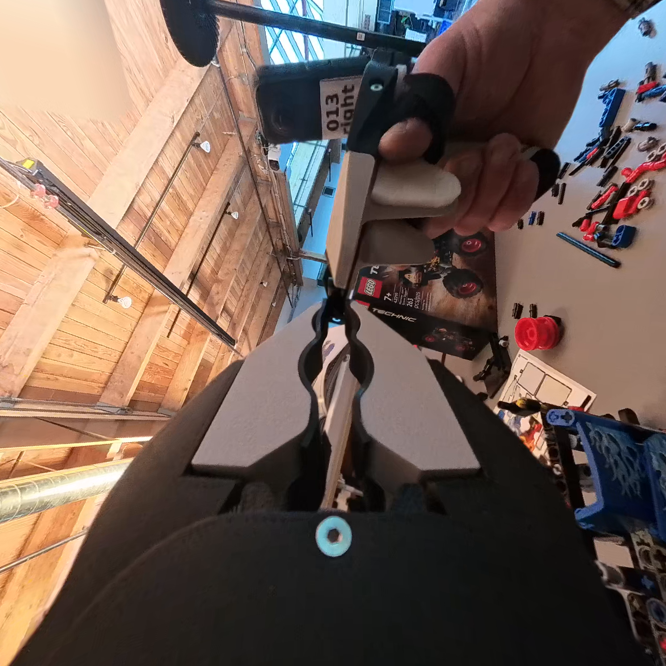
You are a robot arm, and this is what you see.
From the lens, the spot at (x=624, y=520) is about 109 mm away.
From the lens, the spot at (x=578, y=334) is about 235 mm away.
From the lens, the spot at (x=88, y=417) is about 2634 mm away.
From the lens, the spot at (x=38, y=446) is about 1586 mm away.
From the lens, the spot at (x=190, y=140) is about 3676 mm away.
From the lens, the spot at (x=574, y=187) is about 287 mm away.
